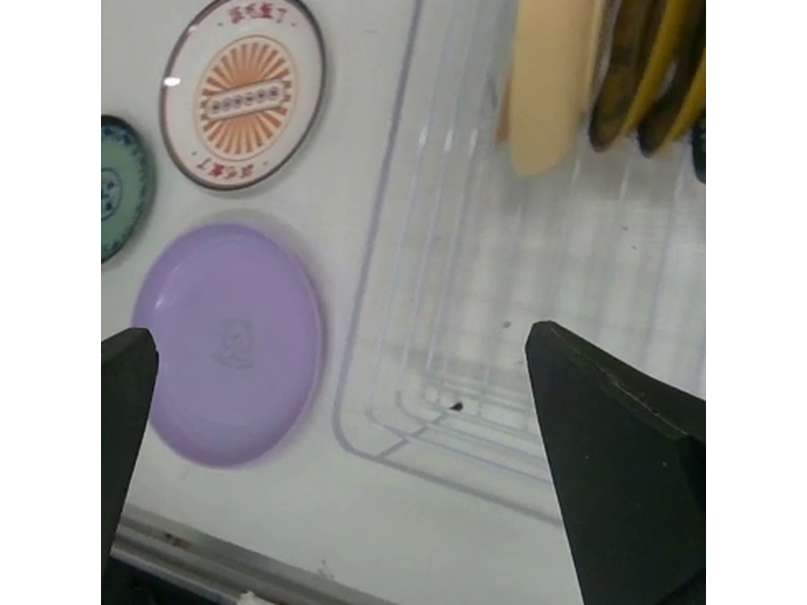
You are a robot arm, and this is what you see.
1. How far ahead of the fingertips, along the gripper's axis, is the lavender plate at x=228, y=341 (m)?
0.211
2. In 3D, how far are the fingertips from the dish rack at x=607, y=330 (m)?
0.305
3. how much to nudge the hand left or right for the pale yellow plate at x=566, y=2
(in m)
right: 0.083
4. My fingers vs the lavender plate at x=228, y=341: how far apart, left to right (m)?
left: 0.105
